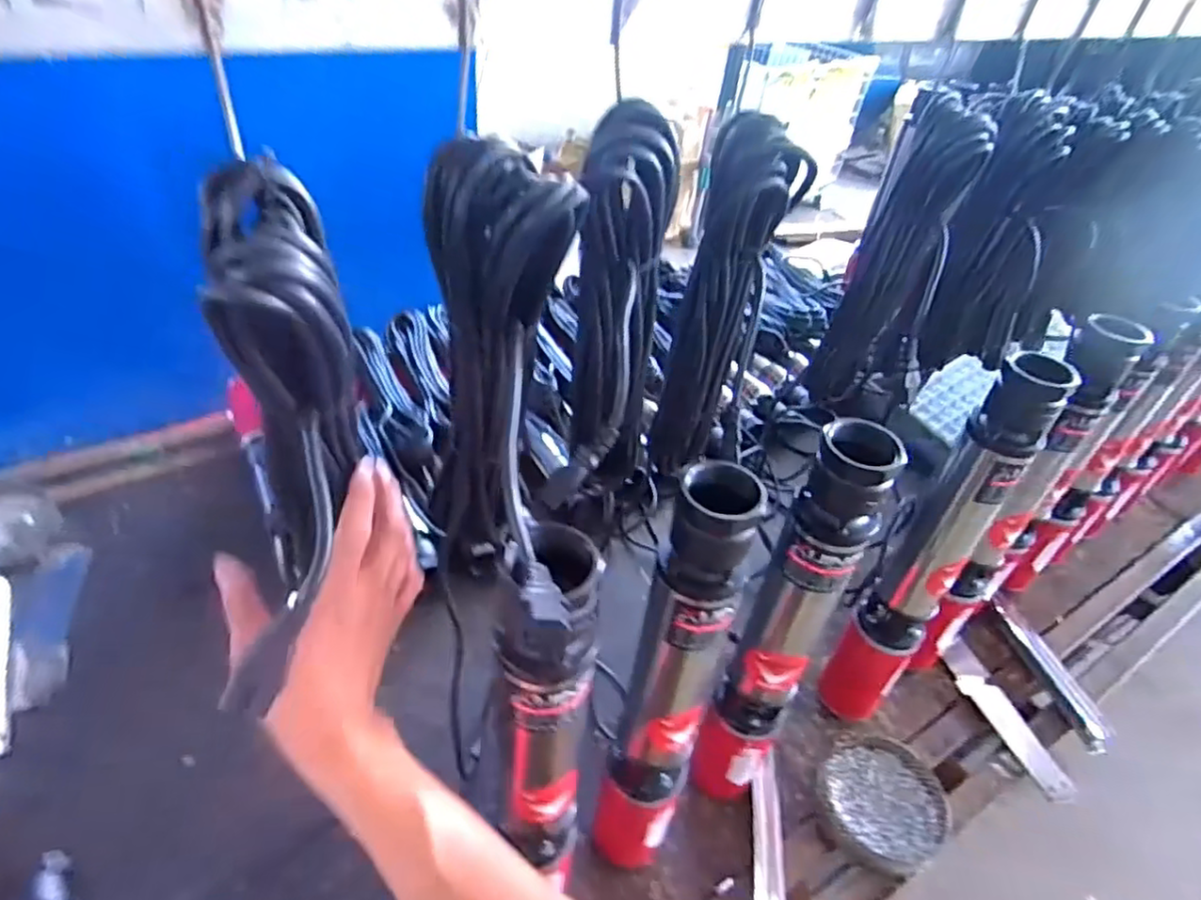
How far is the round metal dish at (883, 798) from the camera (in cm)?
78.8
